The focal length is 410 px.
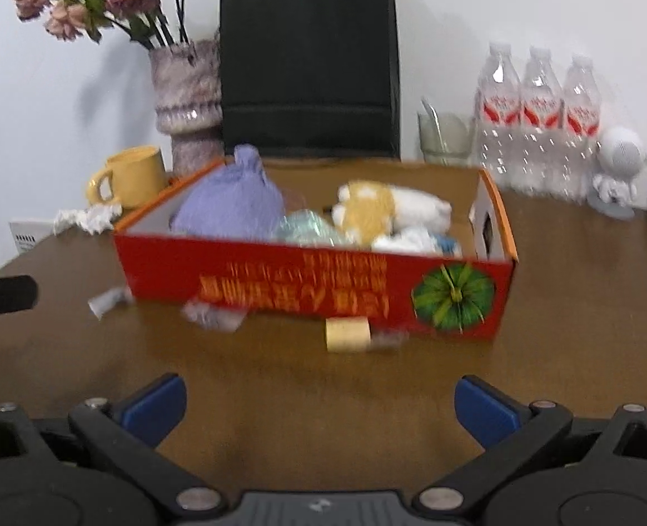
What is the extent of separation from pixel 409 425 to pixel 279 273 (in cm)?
14.3

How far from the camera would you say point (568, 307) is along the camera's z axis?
0.324 m

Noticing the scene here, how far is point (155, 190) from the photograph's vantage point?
60.7cm

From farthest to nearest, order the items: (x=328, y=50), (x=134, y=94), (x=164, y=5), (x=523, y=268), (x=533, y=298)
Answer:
(x=134, y=94) → (x=164, y=5) → (x=328, y=50) → (x=523, y=268) → (x=533, y=298)

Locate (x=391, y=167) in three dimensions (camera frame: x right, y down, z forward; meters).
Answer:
(0.078, -0.112, 0.470)

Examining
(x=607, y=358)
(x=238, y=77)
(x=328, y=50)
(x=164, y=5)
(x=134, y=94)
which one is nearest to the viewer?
(x=607, y=358)

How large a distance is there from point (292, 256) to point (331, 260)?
28mm

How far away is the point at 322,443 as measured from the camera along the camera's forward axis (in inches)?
8.88

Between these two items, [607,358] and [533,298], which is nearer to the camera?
[607,358]

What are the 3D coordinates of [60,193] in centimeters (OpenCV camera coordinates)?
(-70.8, -19.5, 94.5)

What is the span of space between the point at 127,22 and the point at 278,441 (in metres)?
0.646

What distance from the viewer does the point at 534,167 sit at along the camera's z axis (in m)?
0.554

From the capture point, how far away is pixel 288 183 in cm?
51.5

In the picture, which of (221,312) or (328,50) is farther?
(328,50)

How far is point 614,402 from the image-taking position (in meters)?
0.225

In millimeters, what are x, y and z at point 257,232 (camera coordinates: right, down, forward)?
(-58, -27, 361)

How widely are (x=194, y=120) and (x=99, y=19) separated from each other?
0.243 metres

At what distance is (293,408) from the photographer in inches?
9.87

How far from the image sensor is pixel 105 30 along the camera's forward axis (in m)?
0.690

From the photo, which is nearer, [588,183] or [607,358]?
[607,358]

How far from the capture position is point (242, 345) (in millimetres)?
305

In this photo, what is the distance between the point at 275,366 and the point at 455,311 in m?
0.133

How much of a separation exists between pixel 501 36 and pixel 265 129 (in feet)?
1.251
